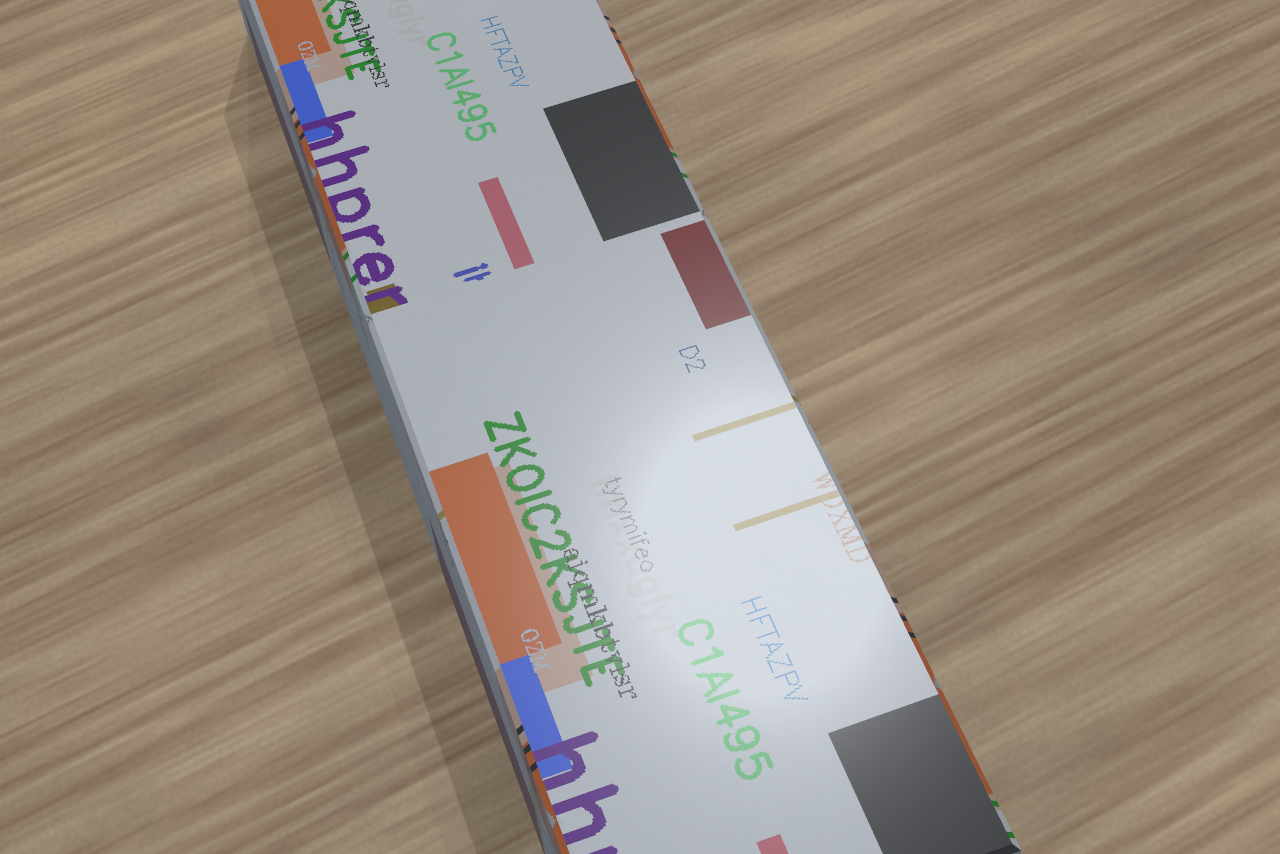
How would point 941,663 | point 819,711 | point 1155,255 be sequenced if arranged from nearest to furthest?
point 819,711
point 941,663
point 1155,255

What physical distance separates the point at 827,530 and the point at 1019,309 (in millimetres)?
77

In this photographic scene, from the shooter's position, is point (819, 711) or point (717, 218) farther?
point (717, 218)

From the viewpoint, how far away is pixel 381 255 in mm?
300

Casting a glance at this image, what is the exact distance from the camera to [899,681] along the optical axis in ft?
0.854

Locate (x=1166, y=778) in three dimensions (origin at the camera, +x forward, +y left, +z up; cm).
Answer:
(29.0, -6.9, -4.6)

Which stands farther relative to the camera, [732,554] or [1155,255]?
[1155,255]

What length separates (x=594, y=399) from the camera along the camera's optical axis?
0.285 m

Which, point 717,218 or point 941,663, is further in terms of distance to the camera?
point 717,218

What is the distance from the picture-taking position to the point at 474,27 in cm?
32.3

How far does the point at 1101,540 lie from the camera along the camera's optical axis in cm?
31.1

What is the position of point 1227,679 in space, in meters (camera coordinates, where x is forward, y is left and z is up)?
(0.298, -0.079, -0.034)

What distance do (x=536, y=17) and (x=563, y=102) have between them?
1.7 centimetres

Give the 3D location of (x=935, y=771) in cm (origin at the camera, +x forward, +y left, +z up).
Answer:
(25.4, -3.4, -3.9)

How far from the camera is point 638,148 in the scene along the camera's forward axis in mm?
309

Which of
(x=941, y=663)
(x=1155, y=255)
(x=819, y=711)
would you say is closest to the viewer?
(x=819, y=711)

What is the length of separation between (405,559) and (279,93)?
0.073 metres

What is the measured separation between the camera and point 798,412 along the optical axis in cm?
28.2

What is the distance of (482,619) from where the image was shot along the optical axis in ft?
0.879

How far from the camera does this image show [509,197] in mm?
305

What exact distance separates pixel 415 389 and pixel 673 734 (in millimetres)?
60

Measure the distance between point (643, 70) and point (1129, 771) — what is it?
0.468 ft
